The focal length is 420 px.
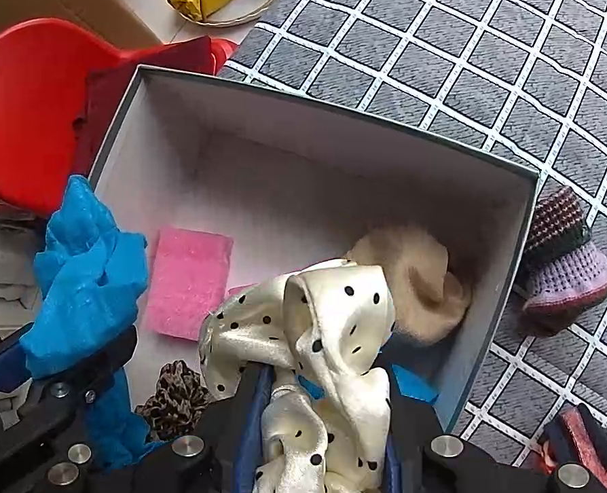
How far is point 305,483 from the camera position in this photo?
0.08 meters

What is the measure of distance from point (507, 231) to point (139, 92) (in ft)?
0.64

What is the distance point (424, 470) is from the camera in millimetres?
74

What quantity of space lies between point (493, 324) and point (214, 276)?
0.558 ft

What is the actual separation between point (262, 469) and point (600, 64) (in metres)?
0.32

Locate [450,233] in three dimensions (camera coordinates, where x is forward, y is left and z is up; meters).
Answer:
(0.240, -0.088, 0.008)

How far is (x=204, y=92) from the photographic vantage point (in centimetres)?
20.3

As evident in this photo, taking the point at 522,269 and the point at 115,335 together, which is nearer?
the point at 115,335

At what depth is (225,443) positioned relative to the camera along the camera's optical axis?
83 mm

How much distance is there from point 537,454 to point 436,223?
0.545ft

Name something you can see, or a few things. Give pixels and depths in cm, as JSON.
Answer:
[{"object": "grey checked blanket", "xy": [555, 18], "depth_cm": 23.9}]

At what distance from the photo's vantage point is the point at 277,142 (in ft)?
0.85

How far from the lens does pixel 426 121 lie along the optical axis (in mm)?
257

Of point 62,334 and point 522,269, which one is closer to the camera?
point 62,334

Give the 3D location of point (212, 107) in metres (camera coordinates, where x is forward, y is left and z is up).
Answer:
(0.226, 0.052, 0.079)

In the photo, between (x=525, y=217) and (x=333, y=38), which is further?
(x=333, y=38)

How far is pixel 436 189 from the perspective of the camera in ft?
0.71

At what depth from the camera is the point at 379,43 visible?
26.9 centimetres
